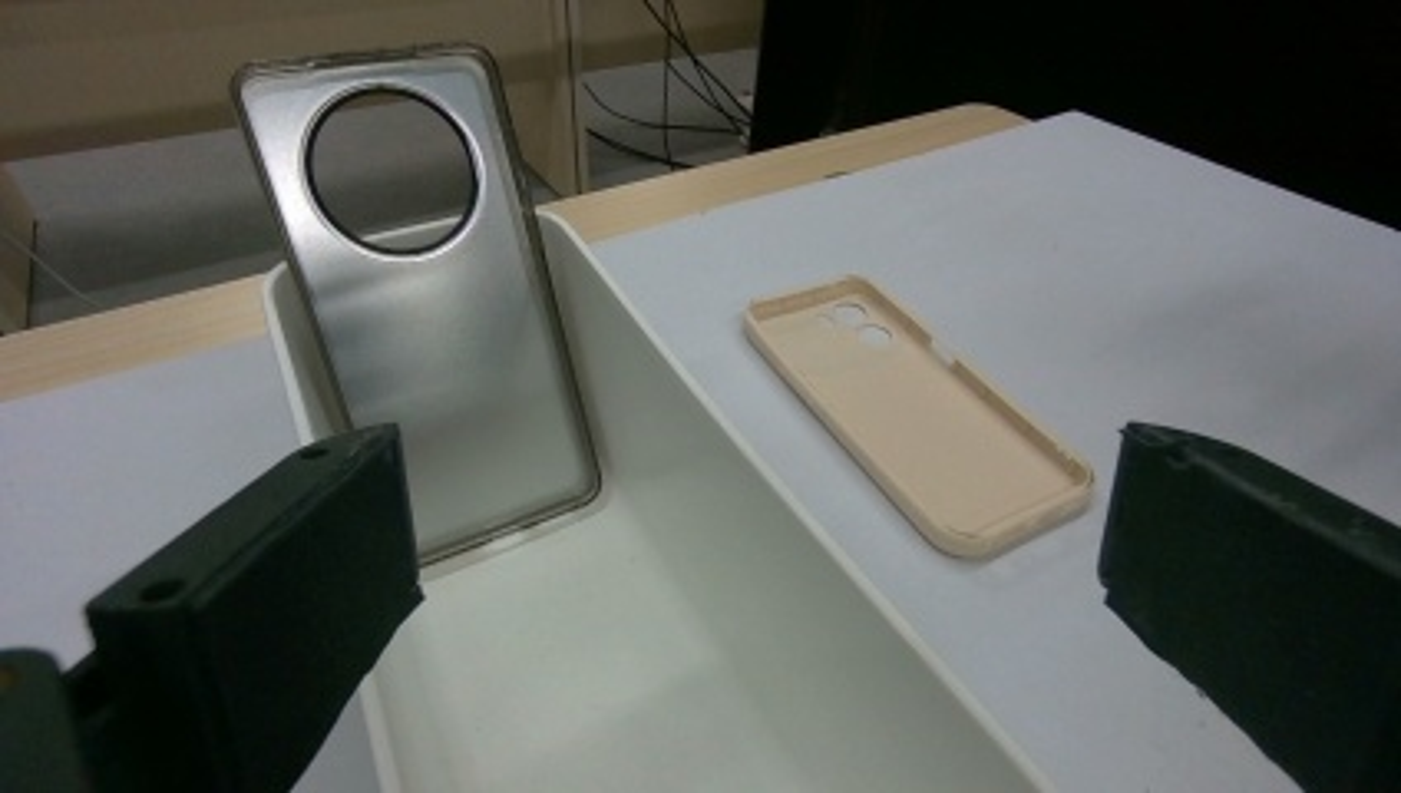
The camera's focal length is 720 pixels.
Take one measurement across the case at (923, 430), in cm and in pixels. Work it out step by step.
Physical size ≈ 17.0 cm
Endpoints: (766, 298), (1039, 528)
Size in pixels = √((1039 - 766)² + (528 - 298)²) = 357 px
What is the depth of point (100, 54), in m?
1.21
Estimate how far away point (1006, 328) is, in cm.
38.0
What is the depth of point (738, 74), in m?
2.14
